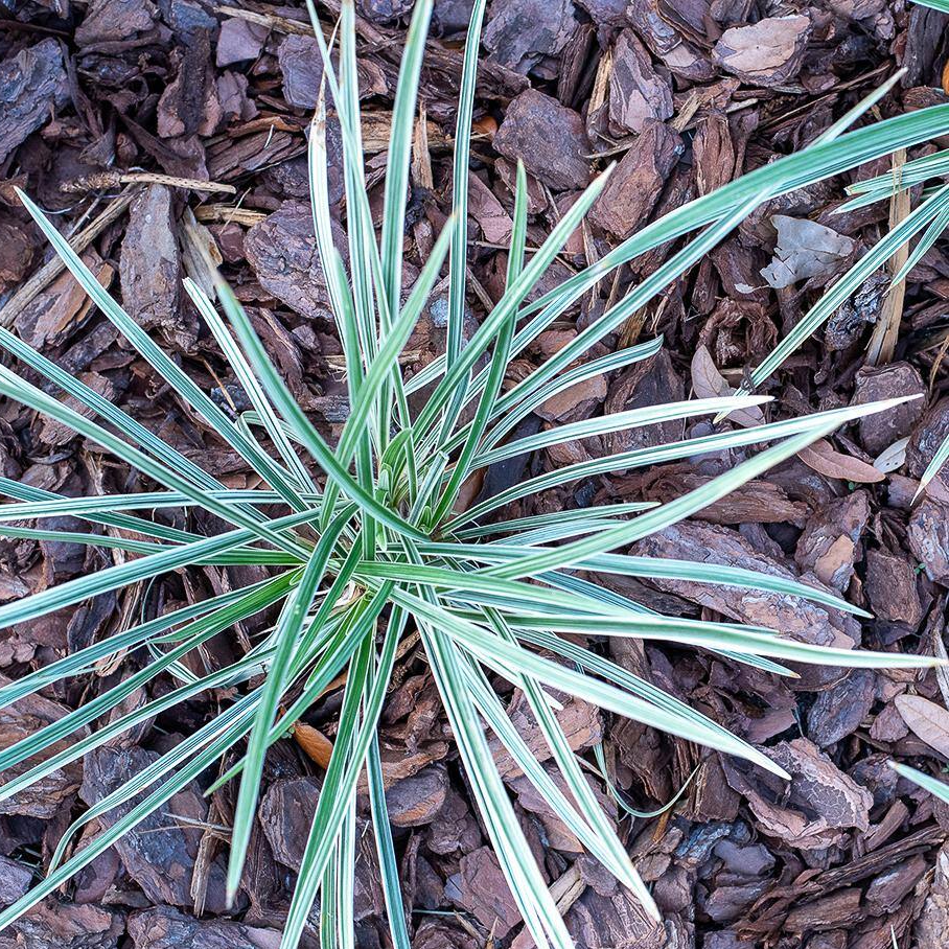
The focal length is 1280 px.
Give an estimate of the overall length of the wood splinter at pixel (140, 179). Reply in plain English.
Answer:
Somewhere around 7.3 centimetres.
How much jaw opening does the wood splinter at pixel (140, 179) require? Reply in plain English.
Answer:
0.5 centimetres
